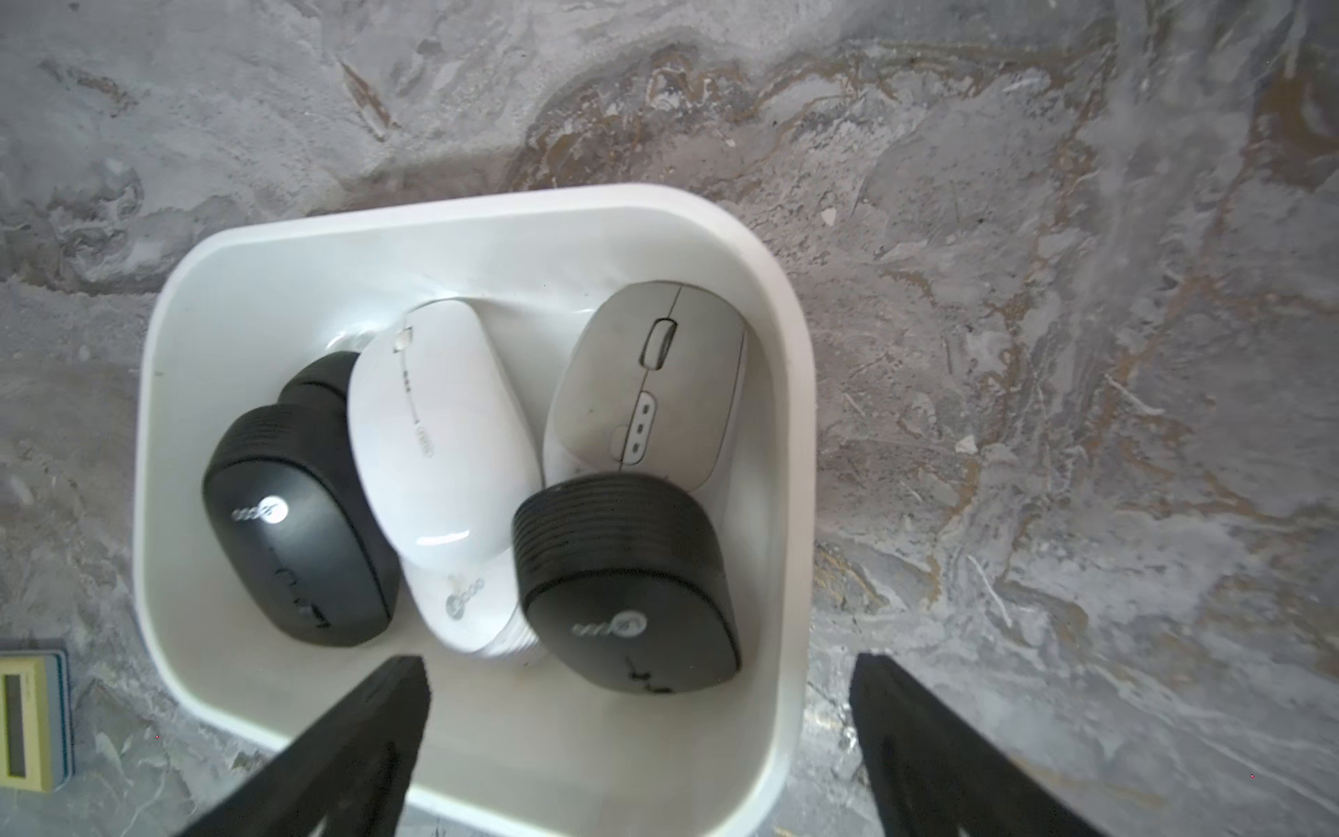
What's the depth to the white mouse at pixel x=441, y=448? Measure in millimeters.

156 millimeters

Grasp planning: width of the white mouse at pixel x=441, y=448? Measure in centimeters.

5.7 centimeters

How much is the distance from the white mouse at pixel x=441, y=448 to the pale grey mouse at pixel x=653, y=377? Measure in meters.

0.074 meters

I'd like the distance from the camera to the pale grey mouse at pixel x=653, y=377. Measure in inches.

5.9 inches

